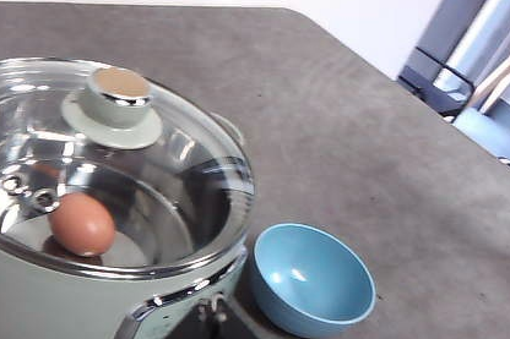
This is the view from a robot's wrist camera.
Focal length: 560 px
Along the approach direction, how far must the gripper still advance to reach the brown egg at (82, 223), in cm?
27.4 cm
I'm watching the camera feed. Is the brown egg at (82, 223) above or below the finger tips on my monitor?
above
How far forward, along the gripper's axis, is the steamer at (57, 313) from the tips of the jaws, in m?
0.174 m
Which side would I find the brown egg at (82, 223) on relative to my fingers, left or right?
left
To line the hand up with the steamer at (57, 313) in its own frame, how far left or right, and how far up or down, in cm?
left by 9.2 cm, then down by 10.6 cm
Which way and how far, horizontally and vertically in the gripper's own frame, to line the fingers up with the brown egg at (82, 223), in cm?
left by 9.7 cm, then down by 8.8 cm
